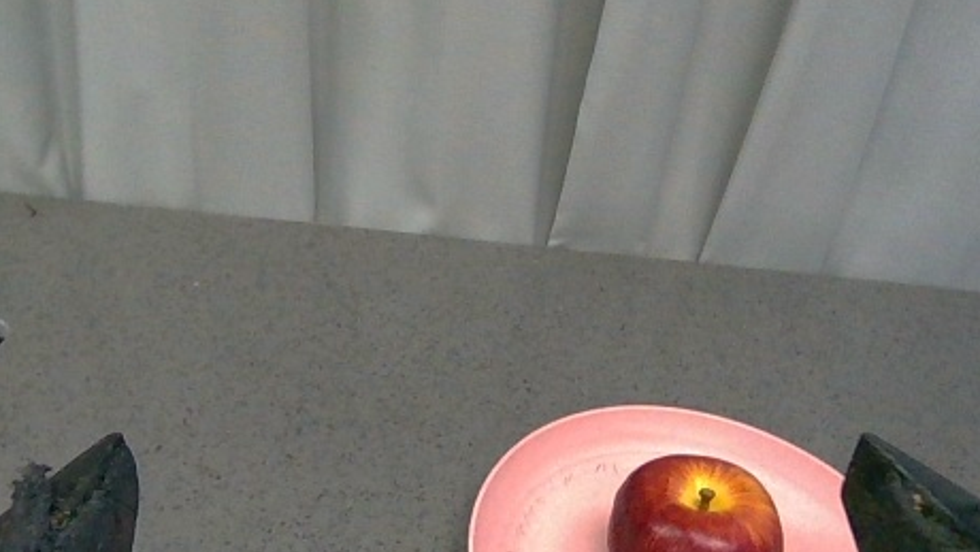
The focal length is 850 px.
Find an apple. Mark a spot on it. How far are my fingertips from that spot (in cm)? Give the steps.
Where the fingertips would meet: pixel (489, 461), depth: about 10.2 cm
Apple: pixel (695, 533), depth: about 36.6 cm
Forward = object depth - fingertip depth = 36.6 - 10.2 = 26.4 cm
Right of the fingertips: about 11.6 cm
Down from the fingertips: about 7.9 cm
Total distance = sqrt(forward^2 + right^2 + down^2) = sqrt(26.4^2 + 11.6^2 + 7.9^2) = 29.9 cm
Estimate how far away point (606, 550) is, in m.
0.444
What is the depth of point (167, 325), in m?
0.609
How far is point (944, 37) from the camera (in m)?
0.602
